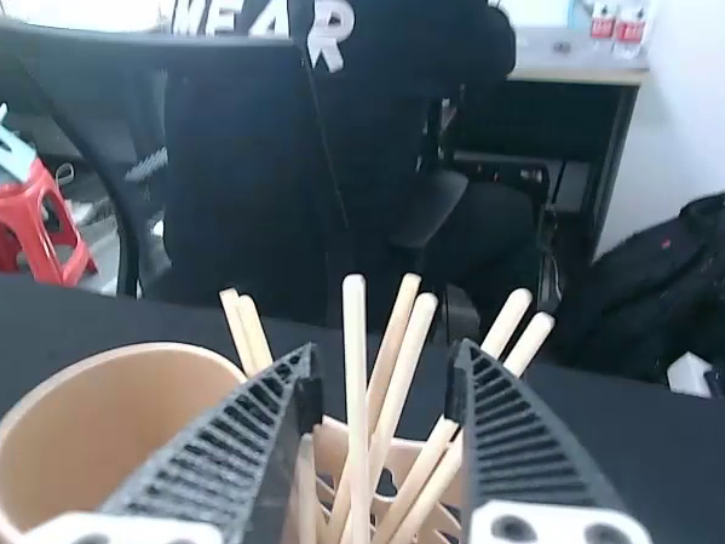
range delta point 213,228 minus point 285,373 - 22.1 inches
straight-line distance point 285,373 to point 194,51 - 20.0 inches
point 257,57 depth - 21.0 inches
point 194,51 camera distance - 21.3 inches
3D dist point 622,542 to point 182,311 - 17.8 inches
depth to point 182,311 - 19.0 inches
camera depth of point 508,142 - 64.3 inches
